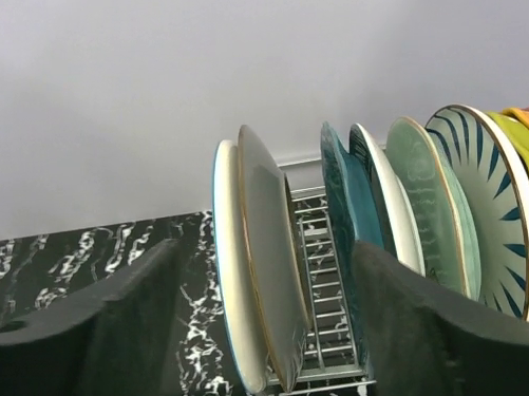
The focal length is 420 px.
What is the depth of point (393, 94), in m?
0.616
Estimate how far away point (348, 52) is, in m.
0.561
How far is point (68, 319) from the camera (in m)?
0.078
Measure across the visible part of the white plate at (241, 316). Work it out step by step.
True size ≈ 17.5 cm
Edges: (217, 148), (254, 393)
Size in pixels = √((254 - 217)² + (393 - 148)²) = 248 px
